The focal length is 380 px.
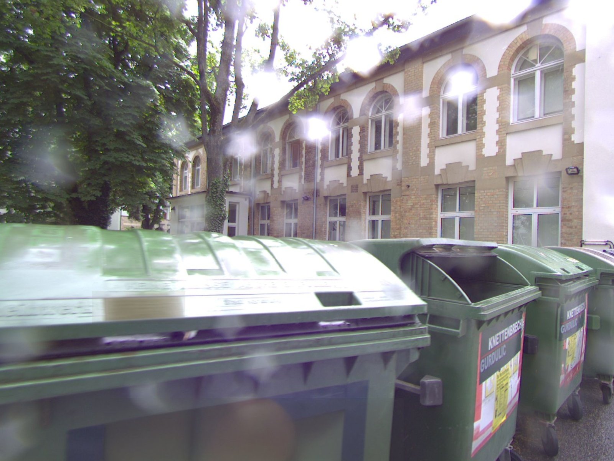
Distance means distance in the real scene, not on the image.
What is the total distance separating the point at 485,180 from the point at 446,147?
1.62m

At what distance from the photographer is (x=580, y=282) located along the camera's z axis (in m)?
2.97

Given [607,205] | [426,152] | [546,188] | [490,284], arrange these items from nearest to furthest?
1. [490,284]
2. [607,205]
3. [546,188]
4. [426,152]

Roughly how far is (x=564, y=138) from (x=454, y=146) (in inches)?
111

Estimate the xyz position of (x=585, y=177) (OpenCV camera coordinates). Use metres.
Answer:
(6.65, -1.18, 8.62)

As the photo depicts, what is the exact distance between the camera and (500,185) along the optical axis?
33.3 ft

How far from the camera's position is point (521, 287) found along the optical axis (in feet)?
8.40

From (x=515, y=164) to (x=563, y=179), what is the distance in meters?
1.20

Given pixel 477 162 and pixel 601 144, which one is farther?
pixel 477 162

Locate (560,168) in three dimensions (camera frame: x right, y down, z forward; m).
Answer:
(6.46, -1.45, 9.15)

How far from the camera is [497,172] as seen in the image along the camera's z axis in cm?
1023

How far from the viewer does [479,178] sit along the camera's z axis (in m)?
10.6

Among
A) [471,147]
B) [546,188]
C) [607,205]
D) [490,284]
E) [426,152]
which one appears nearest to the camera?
[490,284]

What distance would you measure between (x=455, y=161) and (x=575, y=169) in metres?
2.99

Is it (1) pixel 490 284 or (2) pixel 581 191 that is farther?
(2) pixel 581 191

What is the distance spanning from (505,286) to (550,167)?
8.56 meters

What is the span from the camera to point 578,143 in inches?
346

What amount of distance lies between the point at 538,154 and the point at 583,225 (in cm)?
198

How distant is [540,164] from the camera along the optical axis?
370 inches

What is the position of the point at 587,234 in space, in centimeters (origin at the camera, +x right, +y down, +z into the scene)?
(667, 9, 854)

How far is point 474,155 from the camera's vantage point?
10680mm

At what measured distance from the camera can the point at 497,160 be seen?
10282 mm

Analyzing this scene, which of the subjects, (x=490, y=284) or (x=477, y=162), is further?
(x=477, y=162)
